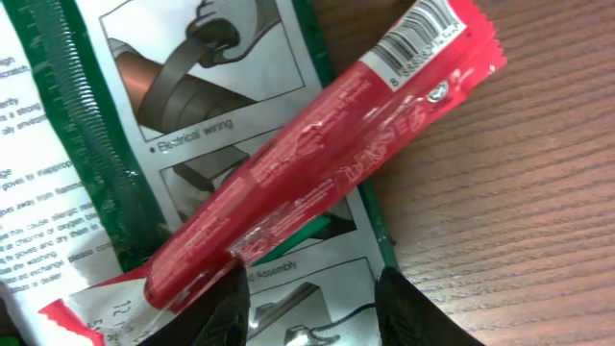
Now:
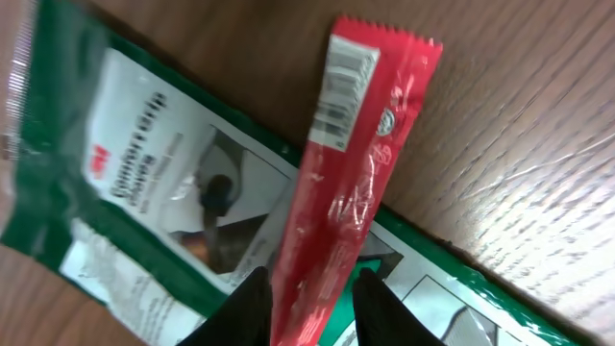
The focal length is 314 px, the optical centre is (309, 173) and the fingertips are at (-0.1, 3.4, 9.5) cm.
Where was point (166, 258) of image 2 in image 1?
[77, 60]
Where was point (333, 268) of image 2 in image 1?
[304, 205]
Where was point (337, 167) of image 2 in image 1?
[378, 102]
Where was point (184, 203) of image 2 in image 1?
[161, 15]
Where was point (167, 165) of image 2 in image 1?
out of view
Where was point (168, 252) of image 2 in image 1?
[87, 55]
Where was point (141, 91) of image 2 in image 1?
out of view
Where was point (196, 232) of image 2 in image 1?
[152, 60]
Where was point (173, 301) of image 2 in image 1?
[41, 118]
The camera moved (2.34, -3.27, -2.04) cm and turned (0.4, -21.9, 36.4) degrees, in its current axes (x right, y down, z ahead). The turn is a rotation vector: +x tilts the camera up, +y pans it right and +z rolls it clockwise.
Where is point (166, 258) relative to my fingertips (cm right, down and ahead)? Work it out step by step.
Match in image 1: (77, 60)
Lens distortion: small
Without the rotation = (77, 60) rotated by (-0.4, 21.9, -36.4) degrees = (206, 180)
Shift in y = 180 − 258 = -78 px
Pixels from centre = 180 − 173 = 7 px
Depth = (focal length × move down − pixels from centre × move ahead) / shift = (314 × (-3.27) − 7 × (-2.04)) / (-78) = (-1026.78 − (-14.28)) / (-78) = -1012.5 / (-78) = 13.0 cm
Right of the camera = (x − centre x) × depth / focal length = (166 − 309) × 13.0 / 314 = -5.9 cm
Down from the camera = (y − centre y) × depth / focal length = (258 − 173) × 13.0 / 314 = 3.5 cm
Offset = (right, down, depth) − fingertips = (-5.9, 3.5, 13.0) − (-0.1, 3.4, 9.5) = (-5.8, 0.1, 3.5) cm
Between the fingers? no
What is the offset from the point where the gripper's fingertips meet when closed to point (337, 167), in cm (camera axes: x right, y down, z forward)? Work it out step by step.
Match in image 1: (378, 102)
Lens distortion: small
Without the rotation = (378, 102) rotated by (-0.4, 21.9, -36.4) degrees = (445, 24)
Shift in y = 24 − 167 = -143 px
Pixels from centre = 24 − 173 = -149 px
Depth = (focal length × move down − pixels from centre × move ahead) / shift = (314 × (-3.27) − (-149) × (-2.04)) / (-143) = (-1026.78 − 303.96) / (-143) = -1330.74 / (-143) = 9.3 cm
Right of the camera = (x − centre x) × depth / focal length = (337 − 309) × 9.3 / 314 = 0.8 cm
Down from the camera = (y − centre y) × depth / focal length = (167 − 173) × 9.3 / 314 = -0.2 cm
Offset = (right, down, depth) − fingertips = (0.8, -0.2, 9.3) − (-0.1, 3.4, 9.5) = (0.9, -3.6, -0.2) cm
Between the fingers? no
